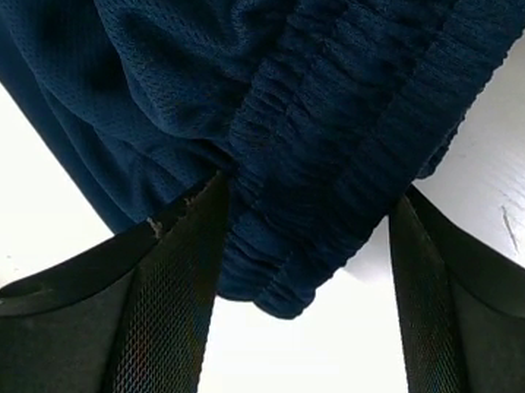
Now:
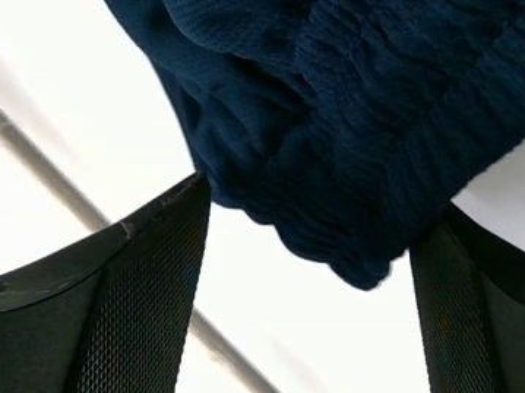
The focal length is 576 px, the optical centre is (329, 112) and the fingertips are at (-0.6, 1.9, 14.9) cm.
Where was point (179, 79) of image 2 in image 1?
[107, 140]
